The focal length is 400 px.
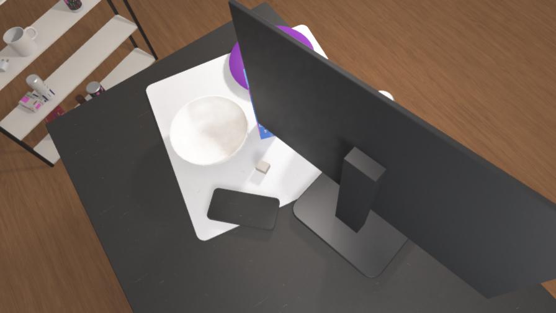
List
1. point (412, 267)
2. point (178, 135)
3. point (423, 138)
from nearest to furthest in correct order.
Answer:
point (423, 138) < point (412, 267) < point (178, 135)

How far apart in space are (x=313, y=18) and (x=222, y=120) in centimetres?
148.8

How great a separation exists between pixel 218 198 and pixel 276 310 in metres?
0.26

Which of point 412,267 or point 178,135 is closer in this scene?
point 412,267

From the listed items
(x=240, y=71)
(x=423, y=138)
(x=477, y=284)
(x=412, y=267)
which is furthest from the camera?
(x=240, y=71)

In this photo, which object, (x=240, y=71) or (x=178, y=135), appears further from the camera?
(x=240, y=71)

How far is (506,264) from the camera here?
1.674 ft

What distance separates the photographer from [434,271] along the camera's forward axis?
2.482 ft

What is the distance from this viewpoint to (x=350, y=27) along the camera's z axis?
216.8cm

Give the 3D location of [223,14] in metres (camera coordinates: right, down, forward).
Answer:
(-0.314, -0.819, 2.287)

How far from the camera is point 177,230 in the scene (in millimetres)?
835

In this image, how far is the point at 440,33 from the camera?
209.8 centimetres

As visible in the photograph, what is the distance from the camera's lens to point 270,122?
2.484 ft

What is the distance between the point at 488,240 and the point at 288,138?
38.1 centimetres

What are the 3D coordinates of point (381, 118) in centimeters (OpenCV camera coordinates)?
(12.3, -4.5, 47.1)

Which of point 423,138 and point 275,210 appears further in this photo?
point 275,210

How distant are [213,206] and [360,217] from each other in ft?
1.03

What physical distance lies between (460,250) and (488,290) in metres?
0.10

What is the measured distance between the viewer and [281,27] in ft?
3.40

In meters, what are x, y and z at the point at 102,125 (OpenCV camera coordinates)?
(-0.430, -0.075, 0.967)

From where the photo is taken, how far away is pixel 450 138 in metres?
0.41

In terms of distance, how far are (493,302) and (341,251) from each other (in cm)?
28.5

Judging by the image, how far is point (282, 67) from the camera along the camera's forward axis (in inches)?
21.89
